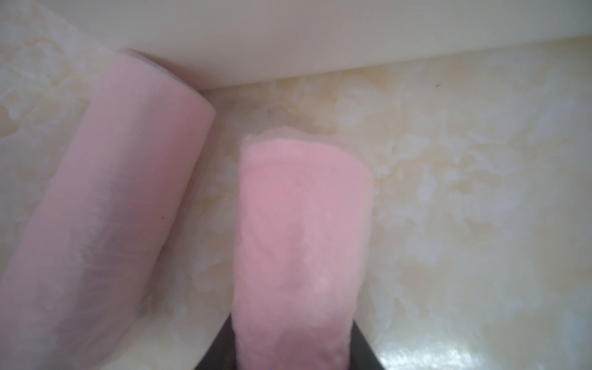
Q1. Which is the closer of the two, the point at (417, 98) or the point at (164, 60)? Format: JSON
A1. {"estimate": "point at (164, 60)"}

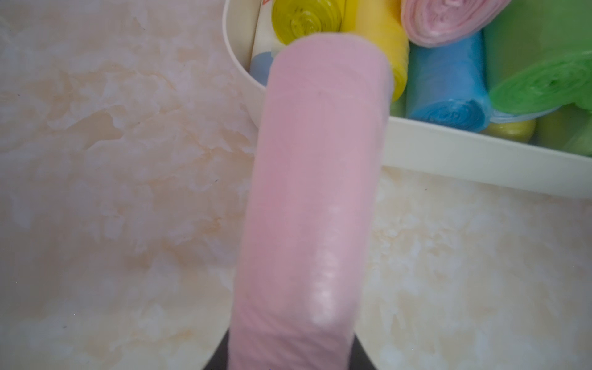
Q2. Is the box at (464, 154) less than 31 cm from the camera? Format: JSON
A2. {"estimate": true}

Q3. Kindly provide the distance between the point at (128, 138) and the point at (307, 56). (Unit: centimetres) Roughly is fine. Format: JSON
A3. {"estimate_cm": 17}

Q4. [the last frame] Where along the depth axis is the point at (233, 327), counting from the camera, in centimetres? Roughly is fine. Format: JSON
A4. {"estimate_cm": 6}

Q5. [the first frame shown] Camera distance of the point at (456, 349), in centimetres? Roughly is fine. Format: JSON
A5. {"estimate_cm": 10}

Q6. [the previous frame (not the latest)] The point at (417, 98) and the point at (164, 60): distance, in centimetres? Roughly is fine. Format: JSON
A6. {"estimate_cm": 12}

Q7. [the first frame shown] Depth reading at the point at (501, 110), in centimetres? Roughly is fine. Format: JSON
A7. {"estimate_cm": 10}

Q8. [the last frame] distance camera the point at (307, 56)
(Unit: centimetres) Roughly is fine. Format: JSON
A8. {"estimate_cm": 7}

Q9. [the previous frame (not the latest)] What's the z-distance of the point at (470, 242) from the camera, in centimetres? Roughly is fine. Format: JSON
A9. {"estimate_cm": 10}

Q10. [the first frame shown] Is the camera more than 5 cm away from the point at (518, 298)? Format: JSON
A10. {"estimate": true}

